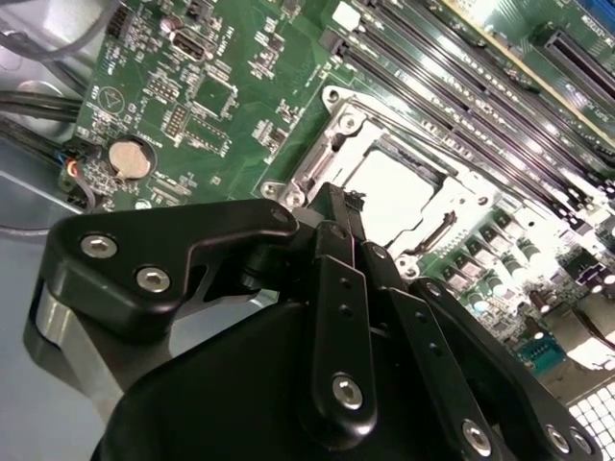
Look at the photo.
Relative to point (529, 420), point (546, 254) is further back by 13.0cm.
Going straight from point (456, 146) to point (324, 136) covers 6.3cm.
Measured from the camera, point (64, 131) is 20.2cm away.
